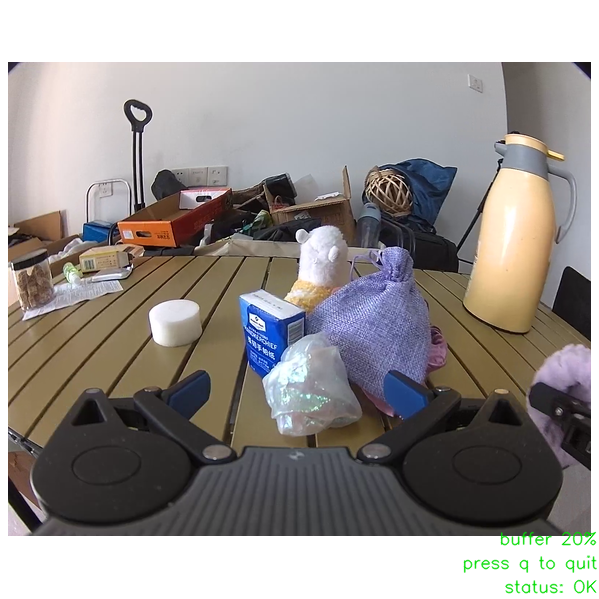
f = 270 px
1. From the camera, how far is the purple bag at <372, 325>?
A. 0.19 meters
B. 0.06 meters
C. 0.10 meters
A. 0.19 meters
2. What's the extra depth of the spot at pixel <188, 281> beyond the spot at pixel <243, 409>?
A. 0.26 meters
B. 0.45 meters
A. 0.26 meters
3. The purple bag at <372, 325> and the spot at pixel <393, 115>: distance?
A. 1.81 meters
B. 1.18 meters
B. 1.18 meters
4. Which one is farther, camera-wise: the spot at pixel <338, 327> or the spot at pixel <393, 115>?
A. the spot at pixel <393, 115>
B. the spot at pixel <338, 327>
A. the spot at pixel <393, 115>
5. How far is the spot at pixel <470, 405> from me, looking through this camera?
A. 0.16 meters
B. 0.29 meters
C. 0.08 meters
C. 0.08 meters
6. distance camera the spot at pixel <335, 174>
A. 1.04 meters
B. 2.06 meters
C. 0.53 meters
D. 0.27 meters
A. 1.04 meters
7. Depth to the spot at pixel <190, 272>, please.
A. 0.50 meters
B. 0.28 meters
A. 0.50 meters
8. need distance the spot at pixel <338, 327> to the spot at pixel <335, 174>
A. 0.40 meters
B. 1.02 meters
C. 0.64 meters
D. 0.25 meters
B. 1.02 meters
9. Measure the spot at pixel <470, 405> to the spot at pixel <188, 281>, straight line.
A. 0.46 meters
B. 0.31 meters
A. 0.46 meters
